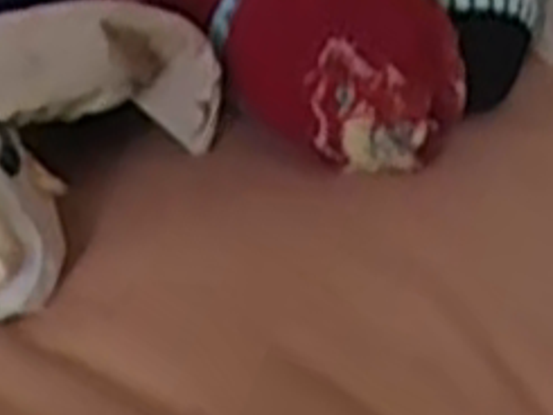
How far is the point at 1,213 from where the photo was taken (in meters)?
0.408

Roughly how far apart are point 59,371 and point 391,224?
0.370ft

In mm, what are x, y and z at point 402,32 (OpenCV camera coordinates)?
(39, -54, 464)

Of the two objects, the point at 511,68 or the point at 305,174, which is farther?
the point at 511,68

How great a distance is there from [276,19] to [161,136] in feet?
0.192

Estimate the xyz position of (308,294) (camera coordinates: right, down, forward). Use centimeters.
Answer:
(0.9, 2.4, 42.0)

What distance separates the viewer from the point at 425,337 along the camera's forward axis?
1.370ft

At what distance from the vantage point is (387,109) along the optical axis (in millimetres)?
466

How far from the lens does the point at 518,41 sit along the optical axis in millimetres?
533

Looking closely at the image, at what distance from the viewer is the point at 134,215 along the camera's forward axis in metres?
0.458

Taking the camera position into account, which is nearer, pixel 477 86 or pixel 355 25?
pixel 355 25

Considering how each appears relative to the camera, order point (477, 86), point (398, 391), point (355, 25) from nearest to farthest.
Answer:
point (398, 391) → point (355, 25) → point (477, 86)

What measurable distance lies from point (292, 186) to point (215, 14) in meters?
0.061

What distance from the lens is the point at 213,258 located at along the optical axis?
437mm

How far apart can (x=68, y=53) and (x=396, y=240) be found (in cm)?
10.9

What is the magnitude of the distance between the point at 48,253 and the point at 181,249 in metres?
0.040

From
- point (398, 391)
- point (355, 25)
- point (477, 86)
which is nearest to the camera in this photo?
point (398, 391)

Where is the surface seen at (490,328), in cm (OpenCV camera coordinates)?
(6.2, 3.5, 42.9)

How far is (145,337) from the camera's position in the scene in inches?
16.18

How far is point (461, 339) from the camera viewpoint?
0.422 meters

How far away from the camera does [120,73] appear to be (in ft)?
1.455

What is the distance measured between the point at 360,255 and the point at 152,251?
61mm

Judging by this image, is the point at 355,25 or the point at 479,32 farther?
the point at 479,32
